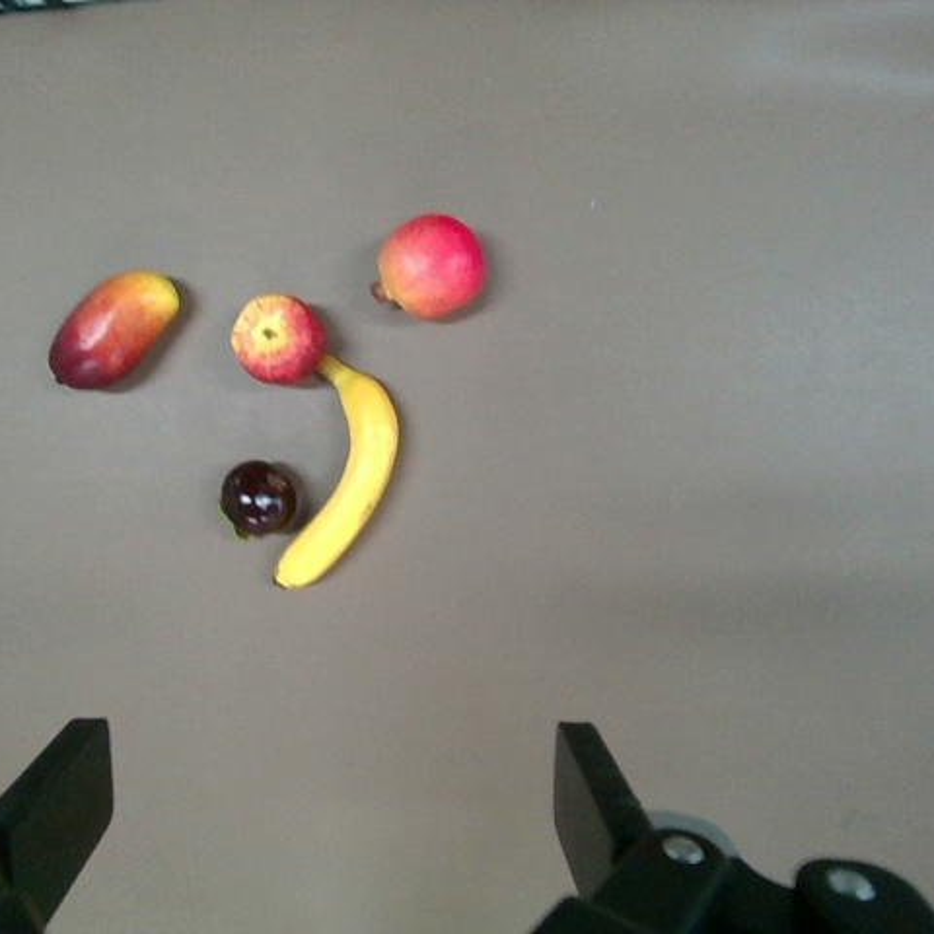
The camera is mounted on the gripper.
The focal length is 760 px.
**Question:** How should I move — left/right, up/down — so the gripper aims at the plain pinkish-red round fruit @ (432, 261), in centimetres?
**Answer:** 4.8 cm right, 18.2 cm up

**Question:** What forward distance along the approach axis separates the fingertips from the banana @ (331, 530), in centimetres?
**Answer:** 43.2 cm

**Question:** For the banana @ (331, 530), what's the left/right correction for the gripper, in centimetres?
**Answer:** 2.8 cm left

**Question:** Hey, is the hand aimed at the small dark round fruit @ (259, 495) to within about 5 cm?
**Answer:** Nope

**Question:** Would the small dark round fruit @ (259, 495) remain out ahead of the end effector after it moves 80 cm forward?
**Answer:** Nope

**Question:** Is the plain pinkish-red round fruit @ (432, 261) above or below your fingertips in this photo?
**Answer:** Above

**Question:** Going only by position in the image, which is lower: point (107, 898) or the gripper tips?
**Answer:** Point (107, 898)

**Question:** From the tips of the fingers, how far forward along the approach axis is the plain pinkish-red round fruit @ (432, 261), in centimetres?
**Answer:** 39.4 cm

